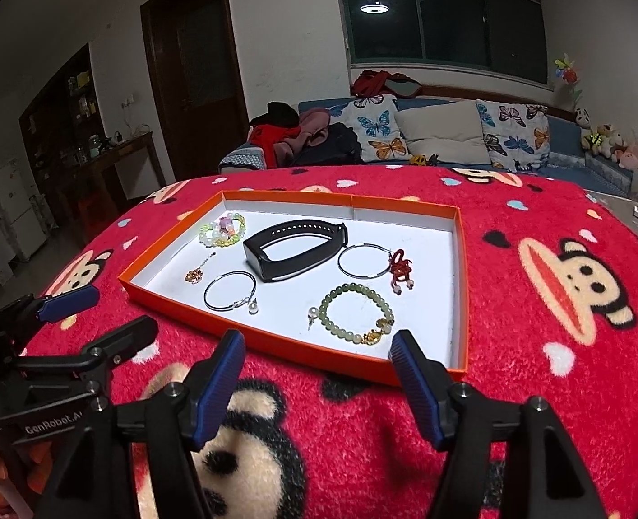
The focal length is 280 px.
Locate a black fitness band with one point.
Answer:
[296, 249]

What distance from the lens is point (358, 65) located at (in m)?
1.90

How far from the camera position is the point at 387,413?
0.14 metres

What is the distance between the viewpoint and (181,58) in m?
1.81

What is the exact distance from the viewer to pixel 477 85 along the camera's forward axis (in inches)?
70.48

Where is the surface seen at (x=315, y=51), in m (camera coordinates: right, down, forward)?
(-0.031, -1.476, 1.563)

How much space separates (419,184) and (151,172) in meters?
2.74

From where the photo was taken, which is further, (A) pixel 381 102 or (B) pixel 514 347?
(A) pixel 381 102

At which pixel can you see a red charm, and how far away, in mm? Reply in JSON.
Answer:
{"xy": [401, 269], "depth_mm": 227}

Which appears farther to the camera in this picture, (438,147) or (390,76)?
(390,76)

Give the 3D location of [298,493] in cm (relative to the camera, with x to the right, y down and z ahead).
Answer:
(-1.1, 11.7, 10.2)

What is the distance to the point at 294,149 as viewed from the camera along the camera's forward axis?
141.5 centimetres

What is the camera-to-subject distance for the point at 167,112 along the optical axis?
1935 millimetres

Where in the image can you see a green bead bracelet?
(357, 312)

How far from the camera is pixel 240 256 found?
0.28 meters

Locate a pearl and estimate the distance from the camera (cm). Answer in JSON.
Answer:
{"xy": [252, 308], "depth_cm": 21.0}

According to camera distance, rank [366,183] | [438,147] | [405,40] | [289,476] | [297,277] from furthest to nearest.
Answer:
[405,40], [438,147], [366,183], [297,277], [289,476]

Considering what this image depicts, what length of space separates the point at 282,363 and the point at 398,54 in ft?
8.98

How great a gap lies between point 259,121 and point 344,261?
57.90 inches

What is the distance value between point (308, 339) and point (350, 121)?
5.408ft

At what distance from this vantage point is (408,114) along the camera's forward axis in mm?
1486

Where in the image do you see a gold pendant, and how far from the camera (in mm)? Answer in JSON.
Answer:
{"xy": [195, 275], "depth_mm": 258}

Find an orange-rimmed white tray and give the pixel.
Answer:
(460,285)
